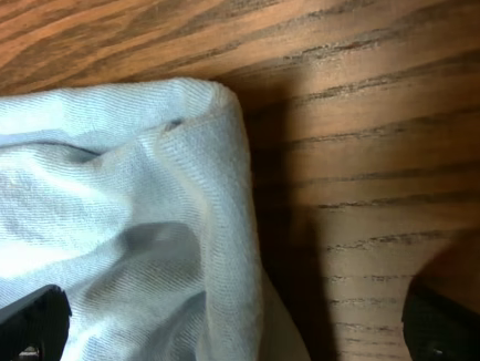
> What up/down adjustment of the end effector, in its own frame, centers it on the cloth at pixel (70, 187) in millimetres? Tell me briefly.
21 millimeters up in the wrist view.
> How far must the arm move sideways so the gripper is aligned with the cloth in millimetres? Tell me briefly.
For the cloth: 51 millimeters to the left.
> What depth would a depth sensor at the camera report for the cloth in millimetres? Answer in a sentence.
It's 111 millimeters away.
